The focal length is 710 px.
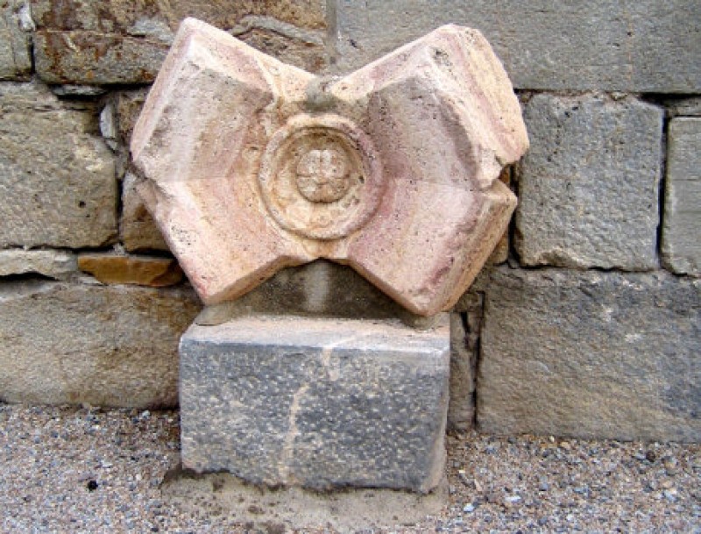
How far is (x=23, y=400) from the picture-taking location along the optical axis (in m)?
2.37

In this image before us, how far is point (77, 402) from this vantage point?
2363mm

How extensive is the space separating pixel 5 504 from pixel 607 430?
1714 millimetres

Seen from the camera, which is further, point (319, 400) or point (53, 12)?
point (53, 12)

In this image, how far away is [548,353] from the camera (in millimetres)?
2139

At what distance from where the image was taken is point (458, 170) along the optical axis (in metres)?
1.64

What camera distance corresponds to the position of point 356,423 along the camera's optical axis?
1.75 meters

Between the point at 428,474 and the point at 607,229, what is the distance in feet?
2.85

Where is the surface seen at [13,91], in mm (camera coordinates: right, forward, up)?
(-1010, 2141, 526)

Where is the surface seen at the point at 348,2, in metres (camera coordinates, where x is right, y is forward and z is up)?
(-0.01, 1.99, 0.74)

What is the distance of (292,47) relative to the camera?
2.04m

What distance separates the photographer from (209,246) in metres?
1.72

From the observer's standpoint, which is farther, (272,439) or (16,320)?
(16,320)

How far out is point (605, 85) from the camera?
1976 mm

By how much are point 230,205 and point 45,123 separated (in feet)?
2.60

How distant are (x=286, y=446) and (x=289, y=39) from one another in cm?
113

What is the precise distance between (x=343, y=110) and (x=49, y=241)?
109cm

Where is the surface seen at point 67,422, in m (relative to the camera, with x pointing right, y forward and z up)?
(-0.90, 2.27, -0.49)

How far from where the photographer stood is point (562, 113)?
199 cm

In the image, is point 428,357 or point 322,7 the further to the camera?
point 322,7

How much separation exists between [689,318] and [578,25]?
891 mm
